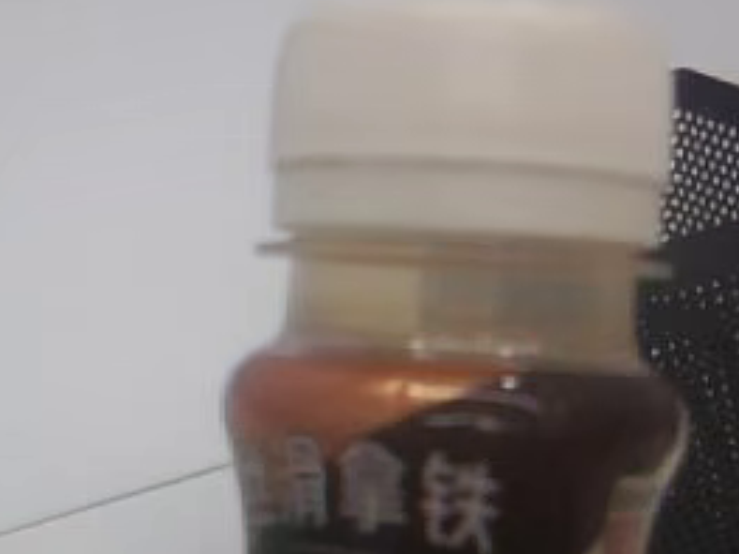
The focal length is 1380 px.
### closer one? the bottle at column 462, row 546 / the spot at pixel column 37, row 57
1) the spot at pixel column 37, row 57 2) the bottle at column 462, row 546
2)

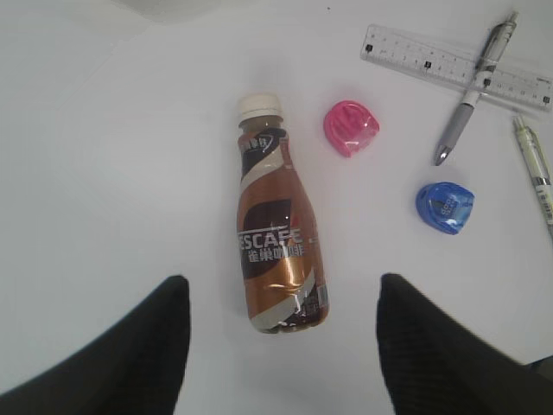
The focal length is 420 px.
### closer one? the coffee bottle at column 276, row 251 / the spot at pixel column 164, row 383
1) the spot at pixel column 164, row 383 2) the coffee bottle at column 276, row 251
1)

